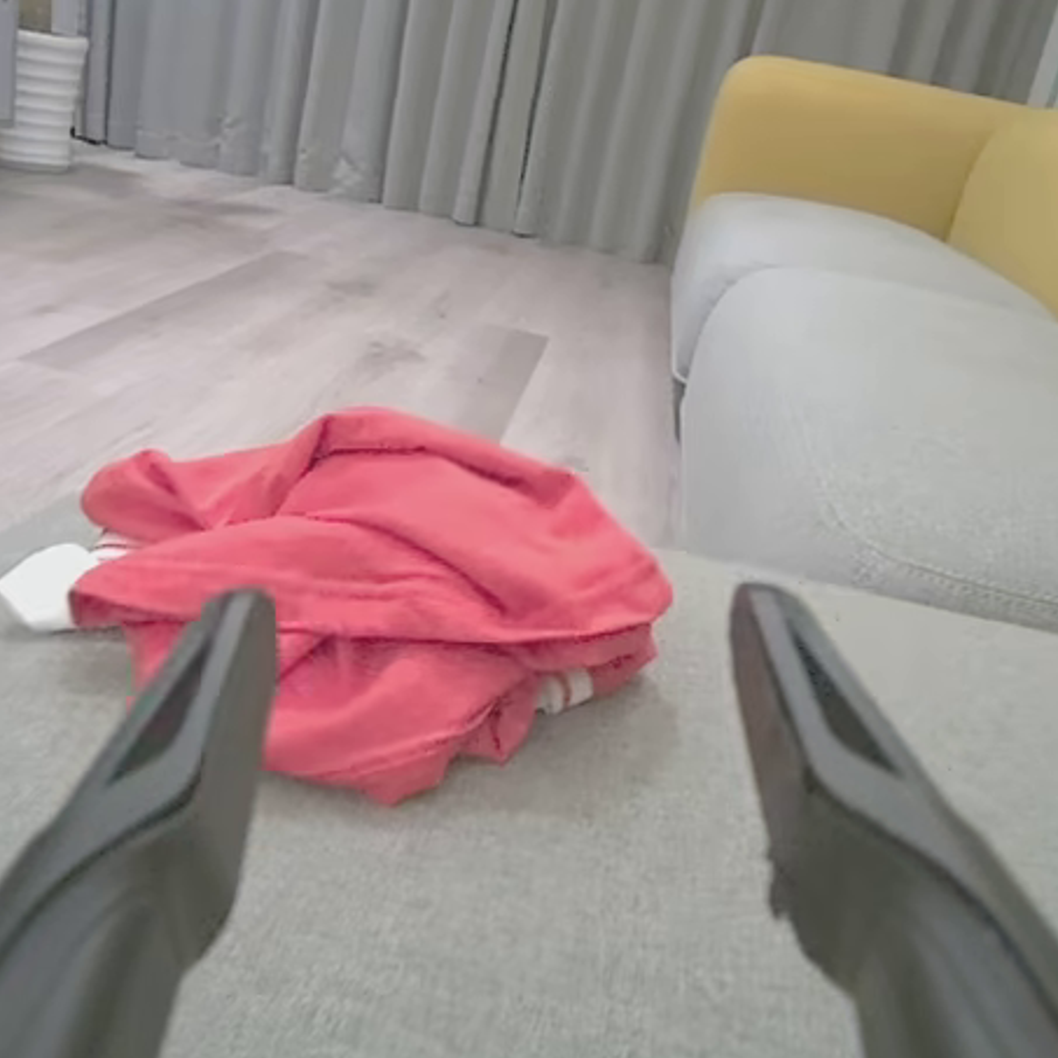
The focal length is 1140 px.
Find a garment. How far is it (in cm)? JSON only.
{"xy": [381, 587], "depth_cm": 31.2}
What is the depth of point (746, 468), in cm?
94.5
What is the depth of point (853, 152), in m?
2.66
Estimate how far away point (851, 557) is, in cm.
68.9
